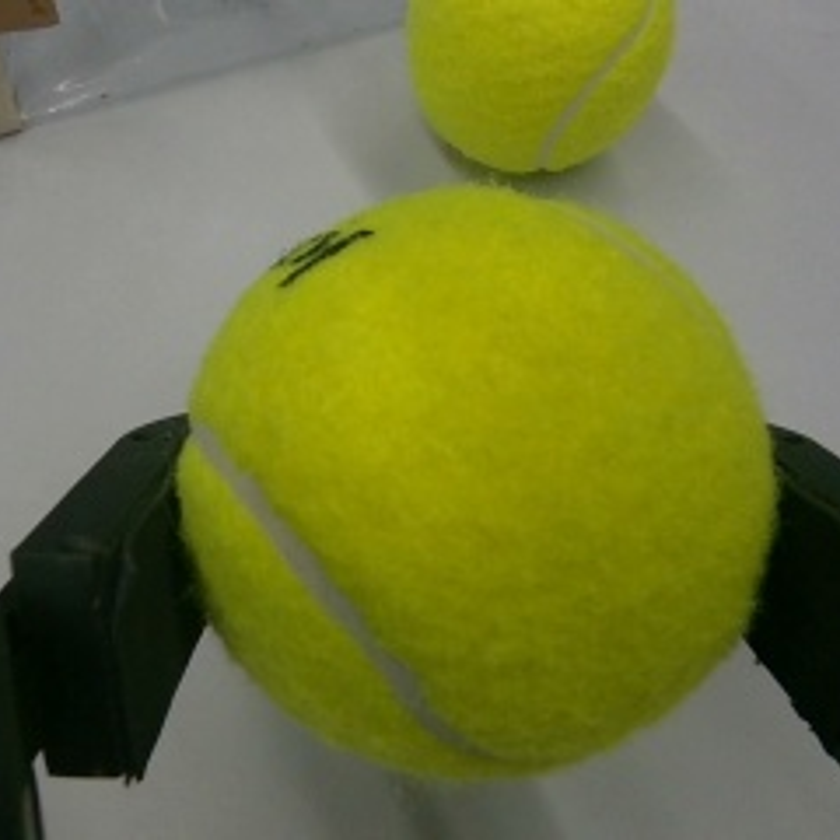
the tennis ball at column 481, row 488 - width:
6 centimetres
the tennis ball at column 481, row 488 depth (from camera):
6 centimetres
